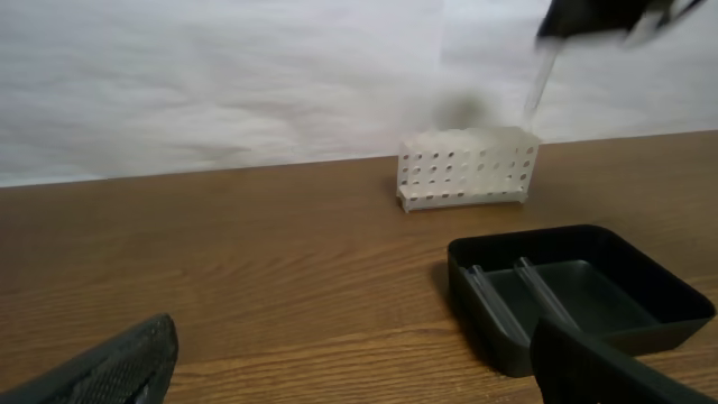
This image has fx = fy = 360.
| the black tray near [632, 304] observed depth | 341 millimetres |
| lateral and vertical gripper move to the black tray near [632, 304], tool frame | Right by 259 millimetres and down by 163 millimetres |
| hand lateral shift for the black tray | Right by 259 millimetres |
